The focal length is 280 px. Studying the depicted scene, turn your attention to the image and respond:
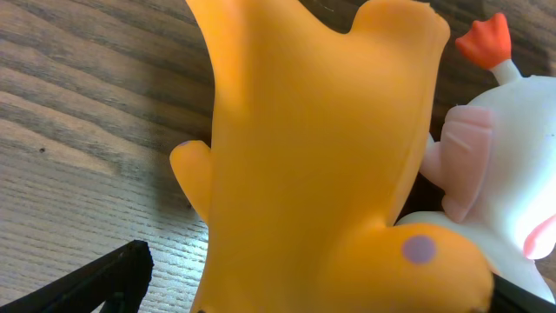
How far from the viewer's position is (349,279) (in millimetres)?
67

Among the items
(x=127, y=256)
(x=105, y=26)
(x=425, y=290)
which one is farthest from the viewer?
(x=105, y=26)

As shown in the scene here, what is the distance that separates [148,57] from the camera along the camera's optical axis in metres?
0.114

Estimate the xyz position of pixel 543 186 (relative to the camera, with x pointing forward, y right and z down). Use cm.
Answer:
(8.1, 7.6, 0.8)

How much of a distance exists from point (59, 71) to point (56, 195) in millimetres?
53

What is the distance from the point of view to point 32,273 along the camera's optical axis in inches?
5.05

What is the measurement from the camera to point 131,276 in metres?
0.085

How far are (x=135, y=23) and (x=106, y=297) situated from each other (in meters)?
0.099

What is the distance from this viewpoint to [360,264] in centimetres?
6.7

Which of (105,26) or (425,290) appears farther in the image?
(105,26)

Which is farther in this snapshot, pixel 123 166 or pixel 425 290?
pixel 123 166

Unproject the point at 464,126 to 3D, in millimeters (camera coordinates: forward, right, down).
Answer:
(92, 60, -10)

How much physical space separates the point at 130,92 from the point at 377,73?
0.322 ft

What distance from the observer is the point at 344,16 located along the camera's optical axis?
0.115 metres

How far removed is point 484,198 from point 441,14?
0.078 meters

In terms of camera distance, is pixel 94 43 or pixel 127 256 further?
pixel 94 43

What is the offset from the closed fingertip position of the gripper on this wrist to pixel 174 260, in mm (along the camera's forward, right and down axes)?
(36, -49, 14)

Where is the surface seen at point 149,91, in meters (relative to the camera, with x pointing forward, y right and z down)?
(0.117, -0.054, -0.027)

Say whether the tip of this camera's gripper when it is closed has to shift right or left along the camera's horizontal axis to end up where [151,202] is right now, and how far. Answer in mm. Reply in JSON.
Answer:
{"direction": "left", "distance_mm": 56}

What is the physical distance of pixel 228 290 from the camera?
0.083 metres

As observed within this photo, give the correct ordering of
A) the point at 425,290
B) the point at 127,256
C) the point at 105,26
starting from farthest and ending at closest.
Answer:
the point at 105,26 → the point at 127,256 → the point at 425,290

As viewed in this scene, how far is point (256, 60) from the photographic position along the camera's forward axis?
0.073 meters

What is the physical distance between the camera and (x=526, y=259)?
0.088 metres

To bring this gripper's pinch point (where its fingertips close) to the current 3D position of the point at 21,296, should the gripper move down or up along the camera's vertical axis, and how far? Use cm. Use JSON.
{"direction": "down", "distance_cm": 3.1}

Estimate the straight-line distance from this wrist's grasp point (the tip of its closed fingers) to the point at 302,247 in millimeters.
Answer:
23

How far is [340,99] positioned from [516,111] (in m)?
0.059

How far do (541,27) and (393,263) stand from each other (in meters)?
0.131
